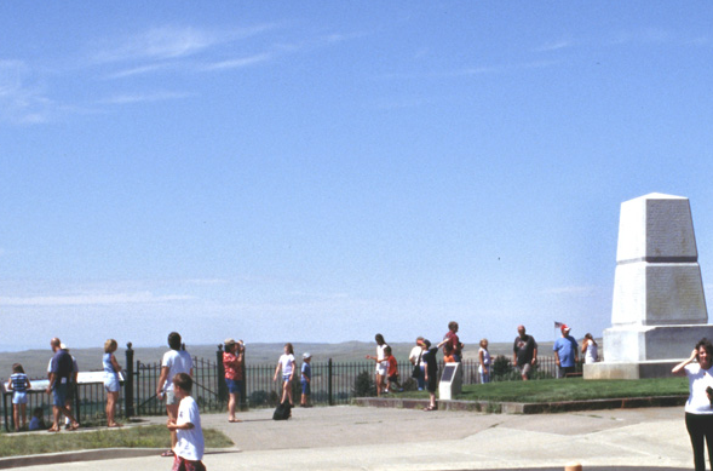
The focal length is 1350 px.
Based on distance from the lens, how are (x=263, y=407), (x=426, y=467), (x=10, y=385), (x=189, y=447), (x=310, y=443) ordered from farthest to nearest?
(x=263, y=407) → (x=10, y=385) → (x=310, y=443) → (x=426, y=467) → (x=189, y=447)

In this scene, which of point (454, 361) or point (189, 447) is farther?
point (454, 361)

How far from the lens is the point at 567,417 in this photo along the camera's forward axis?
24.1m

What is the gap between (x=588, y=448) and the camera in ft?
66.0

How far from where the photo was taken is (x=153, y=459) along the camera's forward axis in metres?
20.1

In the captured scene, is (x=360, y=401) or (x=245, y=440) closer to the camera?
(x=245, y=440)

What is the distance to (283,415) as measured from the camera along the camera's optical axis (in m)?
26.6

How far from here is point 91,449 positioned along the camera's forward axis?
804 inches

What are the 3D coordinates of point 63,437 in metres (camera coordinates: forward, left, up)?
(22.69, 4.78, -3.33)

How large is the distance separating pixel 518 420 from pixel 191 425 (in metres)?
11.0

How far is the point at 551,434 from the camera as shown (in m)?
21.8

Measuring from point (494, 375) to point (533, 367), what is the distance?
14.8 feet

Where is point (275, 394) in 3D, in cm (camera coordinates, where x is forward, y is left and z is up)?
(3765, 222, -440)

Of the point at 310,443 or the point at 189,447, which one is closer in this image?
the point at 189,447

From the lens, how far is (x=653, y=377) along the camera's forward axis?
3169 cm

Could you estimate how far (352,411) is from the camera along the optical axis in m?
29.6

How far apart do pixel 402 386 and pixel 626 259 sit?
26.2 ft

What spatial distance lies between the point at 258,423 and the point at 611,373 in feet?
33.8

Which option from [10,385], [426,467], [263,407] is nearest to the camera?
[426,467]

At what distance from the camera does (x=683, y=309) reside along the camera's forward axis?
32.5m

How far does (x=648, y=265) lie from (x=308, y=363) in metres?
8.67

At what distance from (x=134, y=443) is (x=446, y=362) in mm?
9515

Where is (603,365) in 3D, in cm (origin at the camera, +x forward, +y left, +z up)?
(3296, -611, -321)
